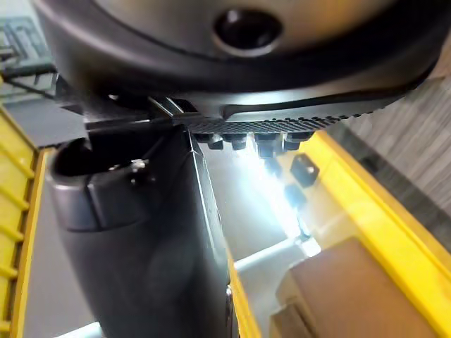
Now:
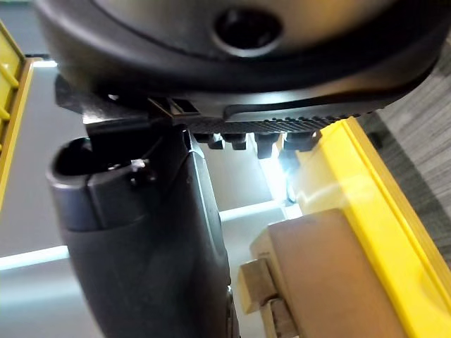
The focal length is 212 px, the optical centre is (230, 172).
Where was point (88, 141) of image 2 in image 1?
on the gripper
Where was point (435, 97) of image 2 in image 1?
[409, 120]
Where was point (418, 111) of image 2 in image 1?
[398, 134]
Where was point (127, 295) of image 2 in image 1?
on the gripper
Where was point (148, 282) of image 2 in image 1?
on the gripper
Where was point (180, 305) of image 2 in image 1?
on the gripper
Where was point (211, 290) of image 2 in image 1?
on the gripper
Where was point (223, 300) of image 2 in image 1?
on the gripper
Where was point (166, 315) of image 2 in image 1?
on the gripper
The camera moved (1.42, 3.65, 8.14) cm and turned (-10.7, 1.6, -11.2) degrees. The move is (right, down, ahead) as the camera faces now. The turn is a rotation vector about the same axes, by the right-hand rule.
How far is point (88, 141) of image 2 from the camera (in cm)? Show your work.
Match in image 1: it moves with the camera, so can't triangulate
Depth ≈ 6.2 cm
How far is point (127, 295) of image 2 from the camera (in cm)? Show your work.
Match in image 1: it moves with the camera, so can't triangulate
Depth ≈ 5.5 cm
